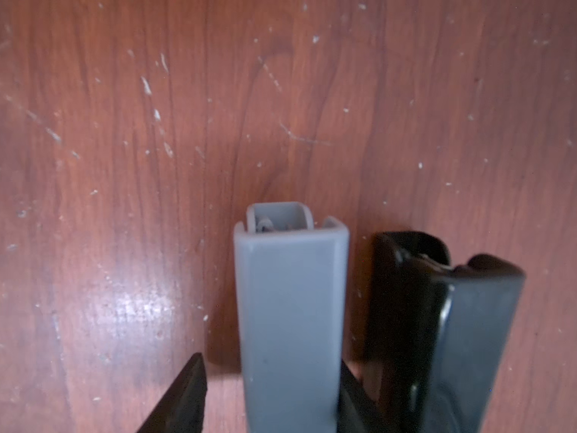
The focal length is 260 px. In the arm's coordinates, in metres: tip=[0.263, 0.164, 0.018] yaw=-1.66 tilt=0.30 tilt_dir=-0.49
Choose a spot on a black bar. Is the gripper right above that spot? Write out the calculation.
Black bar: pixel (466, 334)
Spot straight below the gripper: (268, 352)
Offset right in the picture ~ 0.048 m
Offset up in the picture ~ 0.028 m
Picture right, in the arm's axes = (cos(yaw), sin(yaw)) = (cos(-1.66), sin(-1.66)) = (-0.089, -0.996)
Picture up, in the arm's axes = (-sin(yaw), cos(yaw)) = (0.996, -0.089)
Move = offset right * picture right + offset up * picture up = 0.048 * (-0.089, -0.996) + 0.028 * (0.996, -0.089) = (0.024, -0.050) m
Goal = tip + move = (0.263, 0.164) + (0.024, -0.050) = (0.287, 0.114) m
Length of the move = sqrt(0.024**2 + (-0.050)**2) = 0.055 m
Lined up (within 0.02 m)? 0.055 >= 0.02, so no
